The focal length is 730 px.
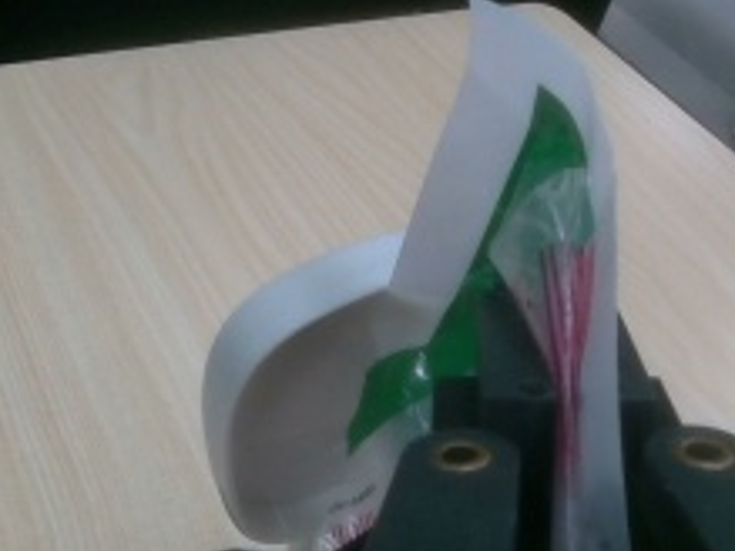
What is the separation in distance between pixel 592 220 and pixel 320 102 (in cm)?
38.6

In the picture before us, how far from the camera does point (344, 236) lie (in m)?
0.381

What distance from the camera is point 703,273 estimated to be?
0.399m

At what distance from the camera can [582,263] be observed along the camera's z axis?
0.085 meters

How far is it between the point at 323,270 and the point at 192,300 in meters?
0.235

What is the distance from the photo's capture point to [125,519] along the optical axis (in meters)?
0.271

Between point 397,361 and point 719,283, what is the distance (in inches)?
13.52

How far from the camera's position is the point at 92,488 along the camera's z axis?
0.278m

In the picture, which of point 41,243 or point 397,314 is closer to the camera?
point 397,314

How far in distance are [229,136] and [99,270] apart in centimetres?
11.5

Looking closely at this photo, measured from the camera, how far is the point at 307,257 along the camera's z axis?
1.208ft

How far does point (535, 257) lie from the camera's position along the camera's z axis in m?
0.092

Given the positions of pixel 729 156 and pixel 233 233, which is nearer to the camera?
pixel 233 233

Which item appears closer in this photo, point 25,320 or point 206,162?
point 25,320

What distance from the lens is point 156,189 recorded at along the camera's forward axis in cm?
38.7

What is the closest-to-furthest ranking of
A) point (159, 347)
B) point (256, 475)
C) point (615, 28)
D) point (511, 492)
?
point (511, 492) < point (256, 475) < point (159, 347) < point (615, 28)

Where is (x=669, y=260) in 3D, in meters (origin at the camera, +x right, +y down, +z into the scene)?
(0.175, -0.009, 0.403)

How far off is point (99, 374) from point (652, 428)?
0.274 meters

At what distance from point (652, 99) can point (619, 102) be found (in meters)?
0.034

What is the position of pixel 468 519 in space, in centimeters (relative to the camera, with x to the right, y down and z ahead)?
(0.9, 2.1, 6.1)

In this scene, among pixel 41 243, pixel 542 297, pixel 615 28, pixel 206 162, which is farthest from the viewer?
pixel 615 28

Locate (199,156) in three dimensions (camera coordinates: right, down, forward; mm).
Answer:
(-88, -64, 408)

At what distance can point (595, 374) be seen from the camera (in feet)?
0.254
